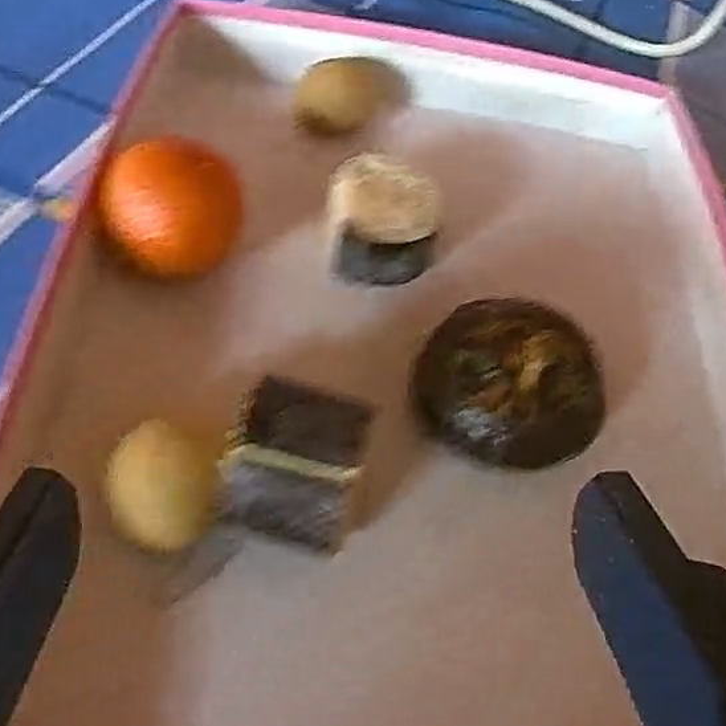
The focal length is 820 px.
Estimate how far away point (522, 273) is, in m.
0.244
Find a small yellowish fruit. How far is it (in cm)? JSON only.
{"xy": [347, 93], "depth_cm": 26.6}
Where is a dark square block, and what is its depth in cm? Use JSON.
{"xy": [298, 461], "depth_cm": 15.6}
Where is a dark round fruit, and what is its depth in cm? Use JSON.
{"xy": [509, 384], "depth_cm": 18.6}
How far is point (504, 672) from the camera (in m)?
0.162
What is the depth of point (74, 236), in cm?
19.9
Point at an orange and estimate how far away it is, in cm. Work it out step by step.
Pixel: (167, 206)
Opposite edges: (93, 208), (244, 208)
Size in pixels = 244 - 93 = 151 px
Physical size ≈ 3.9 cm
Depth = focal length · physical size / size in pixels = 820 · 3.9 / 151 = 21.2 cm
